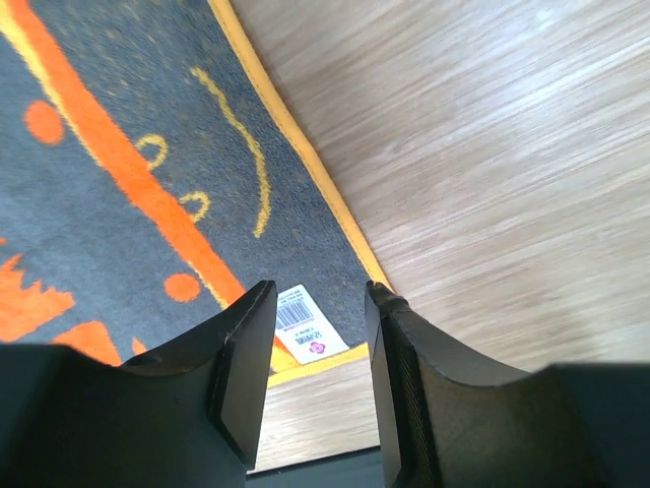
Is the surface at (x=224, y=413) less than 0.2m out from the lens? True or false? true
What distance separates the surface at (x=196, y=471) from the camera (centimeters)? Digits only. 7.1
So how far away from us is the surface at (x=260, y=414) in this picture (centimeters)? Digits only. 12.2
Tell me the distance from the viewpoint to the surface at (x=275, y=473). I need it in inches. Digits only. 11.2
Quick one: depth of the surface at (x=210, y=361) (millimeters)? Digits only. 74
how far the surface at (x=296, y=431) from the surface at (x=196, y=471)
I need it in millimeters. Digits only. 204
